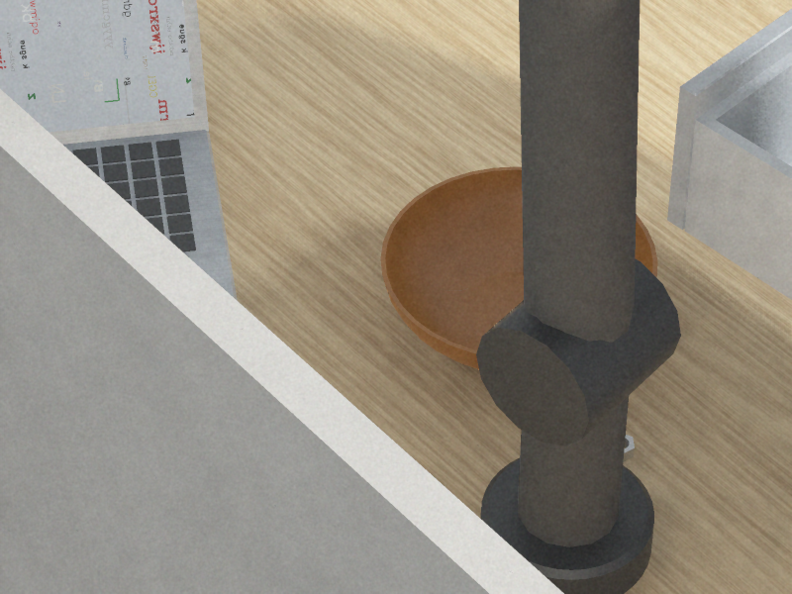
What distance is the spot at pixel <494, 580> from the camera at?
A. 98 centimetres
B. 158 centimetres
A. 98 centimetres

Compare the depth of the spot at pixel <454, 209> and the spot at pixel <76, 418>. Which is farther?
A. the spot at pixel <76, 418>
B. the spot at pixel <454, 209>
B. the spot at pixel <454, 209>

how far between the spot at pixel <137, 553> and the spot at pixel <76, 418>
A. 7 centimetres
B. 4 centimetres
A. 7 centimetres

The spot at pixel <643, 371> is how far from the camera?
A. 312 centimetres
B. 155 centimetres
B. 155 centimetres

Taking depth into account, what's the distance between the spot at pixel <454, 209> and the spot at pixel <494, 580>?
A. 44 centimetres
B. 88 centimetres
B. 88 centimetres

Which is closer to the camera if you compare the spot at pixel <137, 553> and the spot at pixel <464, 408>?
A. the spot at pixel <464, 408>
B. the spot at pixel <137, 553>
B. the spot at pixel <137, 553>

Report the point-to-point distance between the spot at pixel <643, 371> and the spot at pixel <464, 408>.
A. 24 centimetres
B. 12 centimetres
A. 24 centimetres

